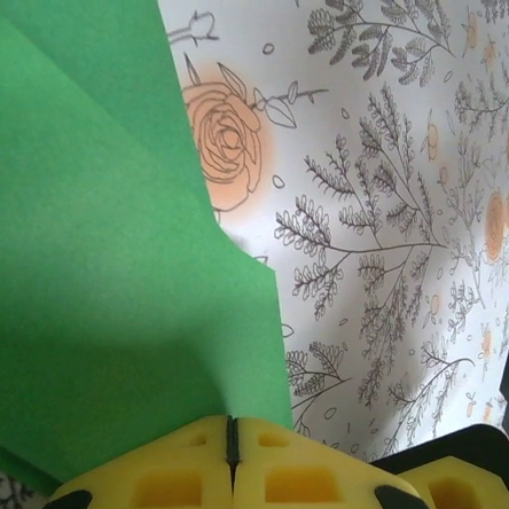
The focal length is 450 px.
For the fingers to line up with the green sheet @ [56, 306], the hand should shift 27 millimeters to the left.
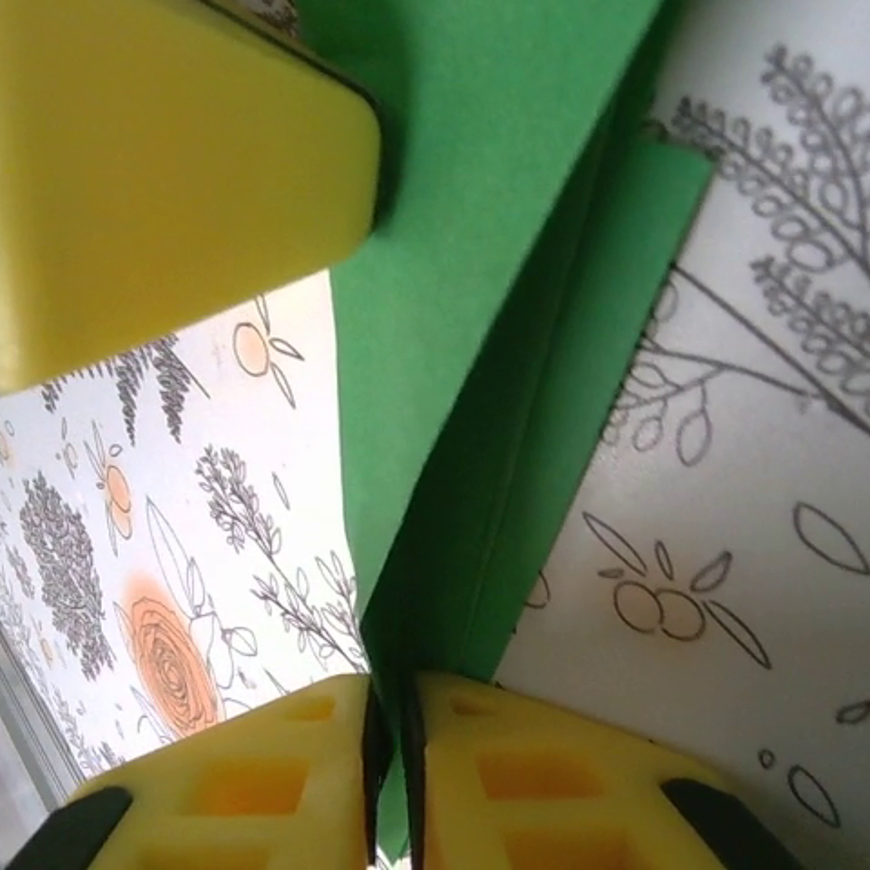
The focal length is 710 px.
For the fingers to line up with the paper @ [747, 593], the hand should shift 29 millimeters to the right.
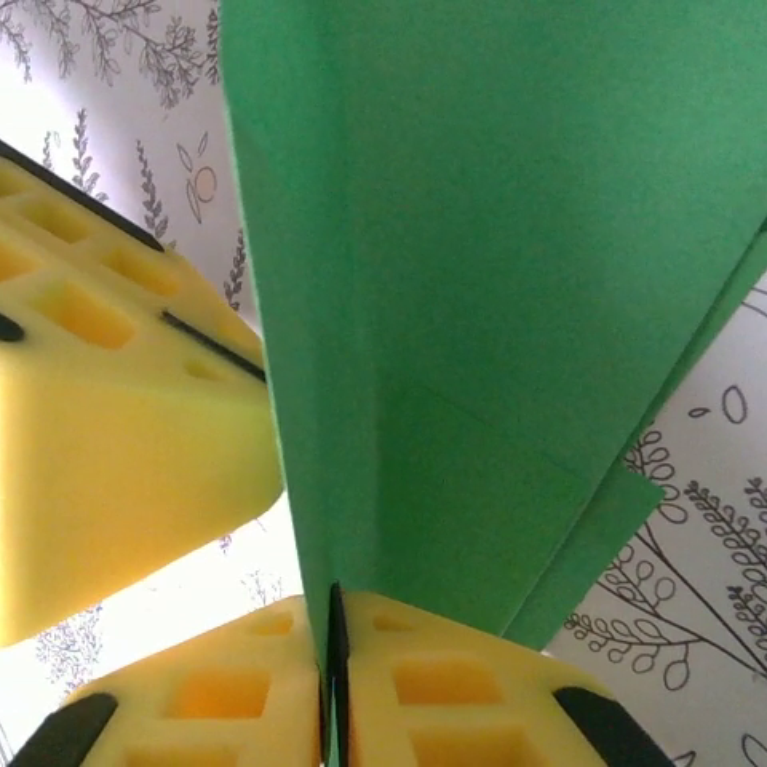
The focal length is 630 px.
For the fingers to line up with the green sheet @ [505, 200], the hand should shift 24 millimeters to the right.
